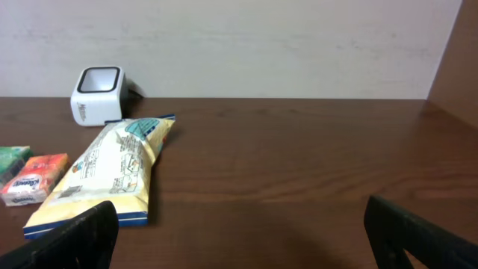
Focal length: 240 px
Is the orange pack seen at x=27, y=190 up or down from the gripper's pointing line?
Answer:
down
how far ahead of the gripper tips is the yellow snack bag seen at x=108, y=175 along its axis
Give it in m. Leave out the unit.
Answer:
0.181
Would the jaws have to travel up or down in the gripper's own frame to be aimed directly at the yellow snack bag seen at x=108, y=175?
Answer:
down
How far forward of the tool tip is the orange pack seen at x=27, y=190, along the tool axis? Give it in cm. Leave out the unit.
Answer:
16.3
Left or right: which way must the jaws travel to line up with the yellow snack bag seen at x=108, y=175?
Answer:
left
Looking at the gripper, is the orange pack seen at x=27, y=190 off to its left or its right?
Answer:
left
